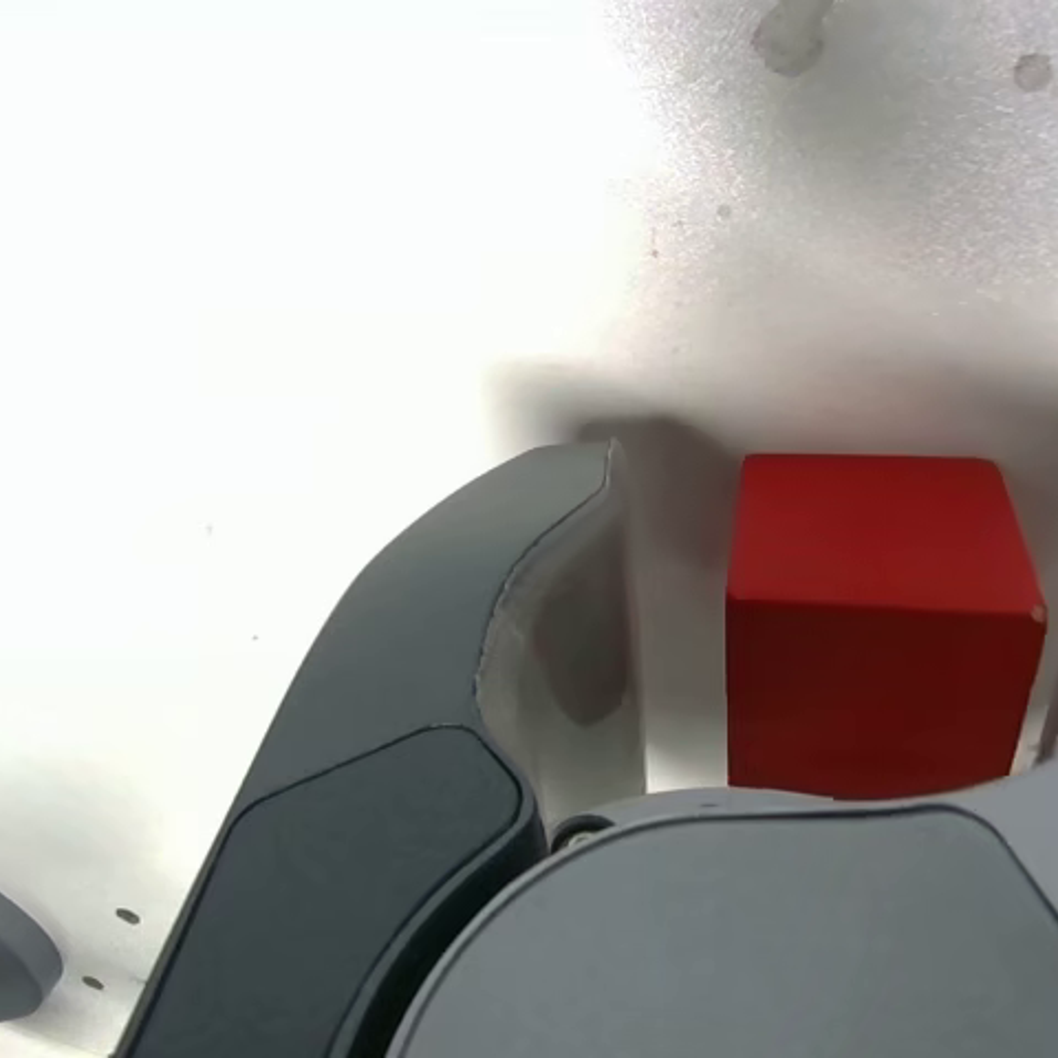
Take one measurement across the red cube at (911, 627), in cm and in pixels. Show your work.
Real span ≈ 3.9 cm
Edges: (728, 627), (1043, 627)
Span in the image = 1043 − 728 = 315 px
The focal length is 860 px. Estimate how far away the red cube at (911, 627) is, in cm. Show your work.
Distance = focal length × real span / span in the image = 860 × 3.9 / 315 = 10.6 cm
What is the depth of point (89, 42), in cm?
12.8
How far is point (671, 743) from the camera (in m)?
0.19
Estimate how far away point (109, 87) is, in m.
0.13
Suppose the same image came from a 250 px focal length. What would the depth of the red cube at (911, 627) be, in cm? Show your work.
Distance = focal length × real span / span in the image = 250 × 3.9 / 315 = 3.1 cm
